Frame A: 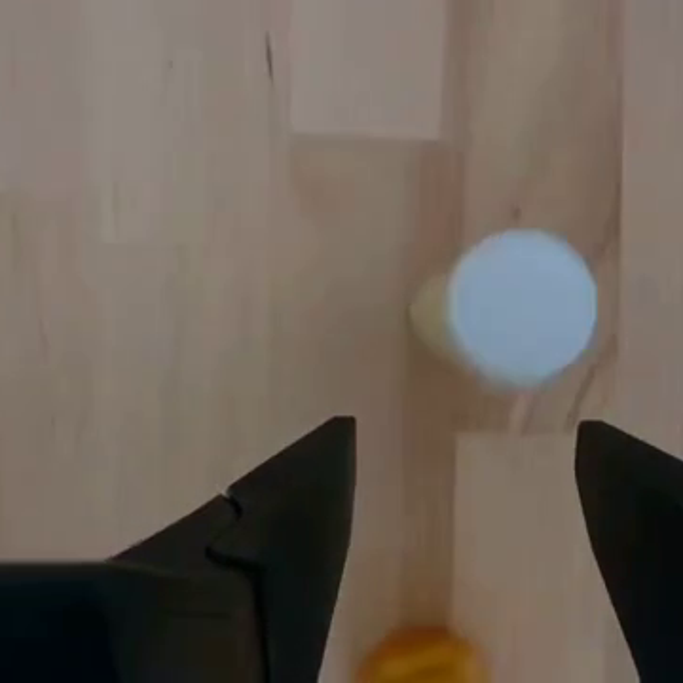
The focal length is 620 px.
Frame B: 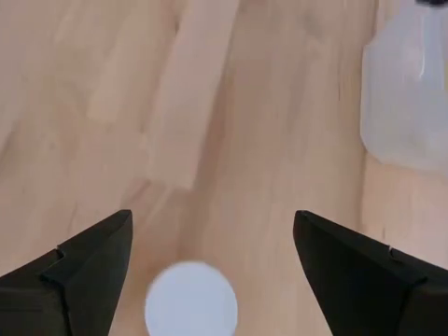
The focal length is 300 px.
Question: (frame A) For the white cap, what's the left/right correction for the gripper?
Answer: right 0.7 cm

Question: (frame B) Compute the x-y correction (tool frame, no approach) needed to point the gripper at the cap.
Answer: left 1.0 cm, down 4.6 cm

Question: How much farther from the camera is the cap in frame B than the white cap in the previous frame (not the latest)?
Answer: 2.9 cm

